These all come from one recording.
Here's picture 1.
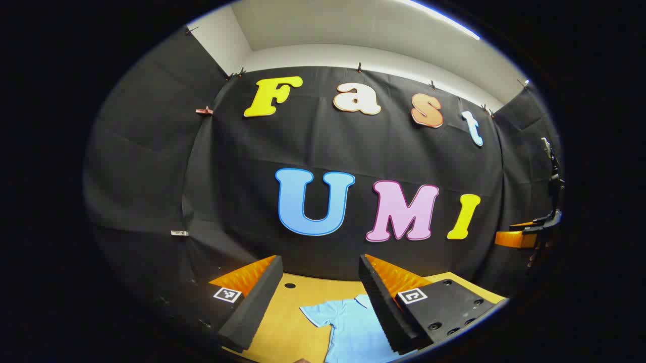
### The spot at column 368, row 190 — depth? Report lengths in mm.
About 667 mm.

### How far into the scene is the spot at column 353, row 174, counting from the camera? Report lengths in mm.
About 671 mm.

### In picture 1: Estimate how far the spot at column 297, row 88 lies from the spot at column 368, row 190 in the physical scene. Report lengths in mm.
About 690 mm.

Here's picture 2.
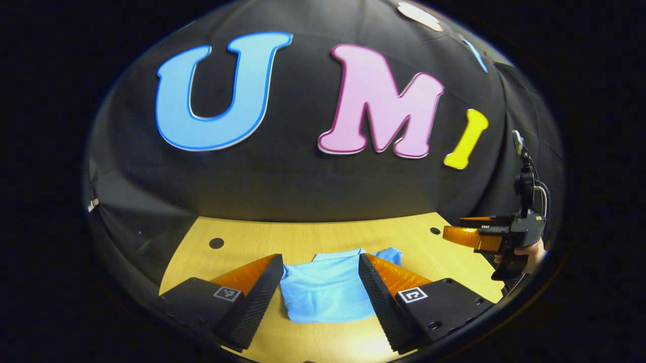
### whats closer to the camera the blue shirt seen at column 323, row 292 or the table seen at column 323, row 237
The blue shirt.

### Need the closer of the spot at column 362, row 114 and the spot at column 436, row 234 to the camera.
The spot at column 362, row 114.

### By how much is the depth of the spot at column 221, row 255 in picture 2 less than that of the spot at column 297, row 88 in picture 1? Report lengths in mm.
338 mm.

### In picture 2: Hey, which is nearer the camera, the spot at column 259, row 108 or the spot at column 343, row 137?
The spot at column 259, row 108.

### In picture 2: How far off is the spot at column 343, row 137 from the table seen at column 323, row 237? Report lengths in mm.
About 364 mm.

